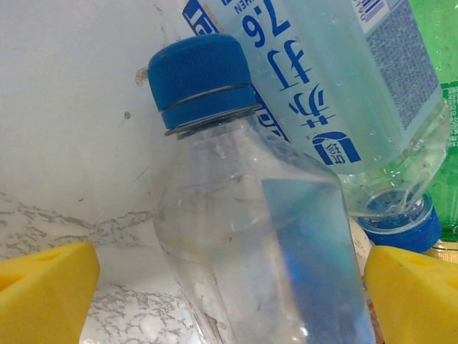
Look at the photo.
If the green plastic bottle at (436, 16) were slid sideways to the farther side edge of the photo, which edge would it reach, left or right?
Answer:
Left
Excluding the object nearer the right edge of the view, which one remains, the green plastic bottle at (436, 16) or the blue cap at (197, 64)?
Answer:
The blue cap
